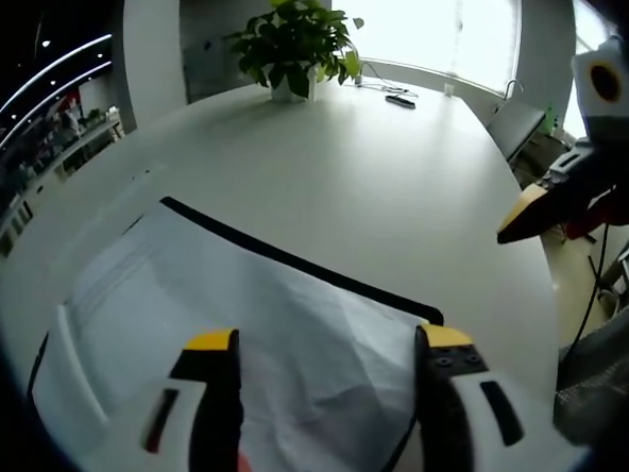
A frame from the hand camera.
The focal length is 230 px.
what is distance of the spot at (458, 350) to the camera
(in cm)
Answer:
About 7.2 cm from the camera.
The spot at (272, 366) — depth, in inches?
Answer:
About 4.2 in from the camera.
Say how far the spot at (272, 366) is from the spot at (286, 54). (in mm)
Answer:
About 621 mm, straight-line.
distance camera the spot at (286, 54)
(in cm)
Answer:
Maybe 42.8 cm.
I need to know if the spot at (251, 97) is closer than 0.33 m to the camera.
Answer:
no
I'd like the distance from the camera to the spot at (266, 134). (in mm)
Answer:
Somewhere near 368 mm.
